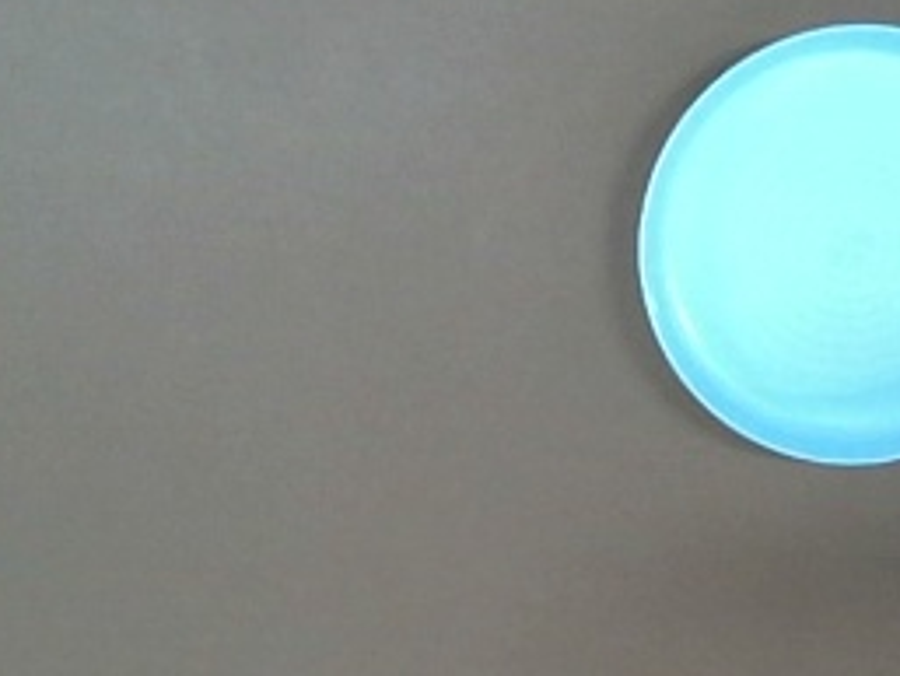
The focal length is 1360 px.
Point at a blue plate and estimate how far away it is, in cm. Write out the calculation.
Position in the image: (859, 201)
Endpoints: (856, 26), (856, 464)
Apparent size = 464 - 26 = 438 px
Physical size ~ 18.4 cm
Depth = focal length * physical size / apparent size = 1360 * 18.4 / 438 = 57.1 cm
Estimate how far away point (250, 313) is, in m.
0.591
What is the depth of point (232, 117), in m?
0.577
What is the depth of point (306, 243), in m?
0.587
